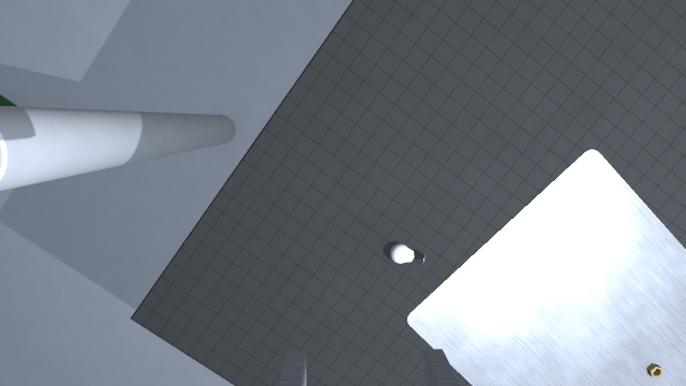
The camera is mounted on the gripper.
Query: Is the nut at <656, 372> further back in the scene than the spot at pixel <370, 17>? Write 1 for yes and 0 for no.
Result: 1
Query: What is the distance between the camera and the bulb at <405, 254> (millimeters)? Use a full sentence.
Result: Seen from the camera, the bulb at <405, 254> lies at a depth of 436 mm.
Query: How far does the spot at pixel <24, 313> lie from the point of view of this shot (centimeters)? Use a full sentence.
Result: Measured from the camera, the spot at pixel <24, 313> is 143.8 cm away.
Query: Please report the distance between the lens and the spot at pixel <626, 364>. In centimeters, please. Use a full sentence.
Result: From where the picture was taken, the spot at pixel <626, 364> is about 48.0 cm away.
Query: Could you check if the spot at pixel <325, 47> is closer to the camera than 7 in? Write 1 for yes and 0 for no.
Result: 0
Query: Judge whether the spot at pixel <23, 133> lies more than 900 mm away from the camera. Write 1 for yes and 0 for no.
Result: 0
